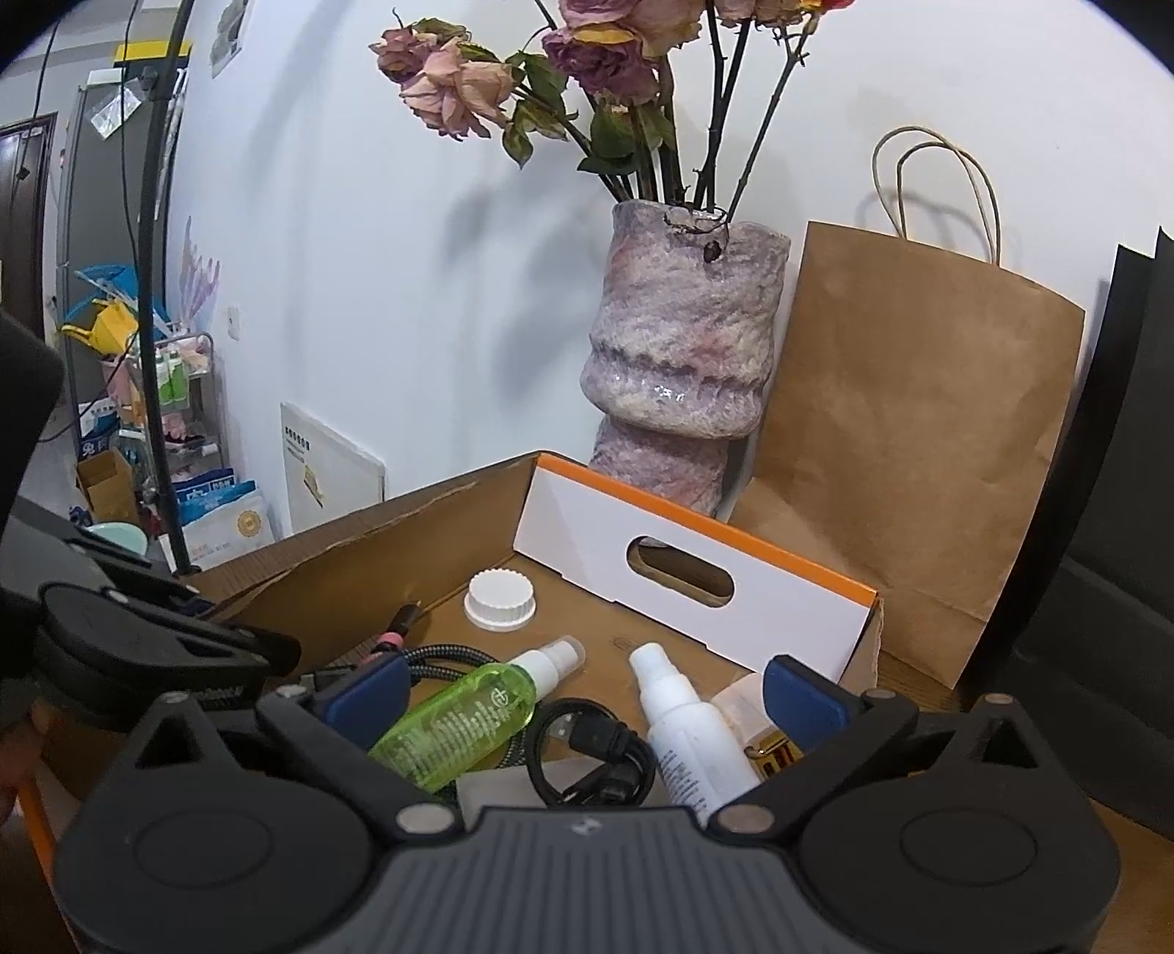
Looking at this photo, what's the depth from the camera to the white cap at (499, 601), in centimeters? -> It's 29.3cm away.
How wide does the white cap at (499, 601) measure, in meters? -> About 0.039m across.
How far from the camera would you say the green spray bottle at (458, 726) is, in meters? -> The depth is 0.190m.
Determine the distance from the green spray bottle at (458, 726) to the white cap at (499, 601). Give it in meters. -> ~0.108m
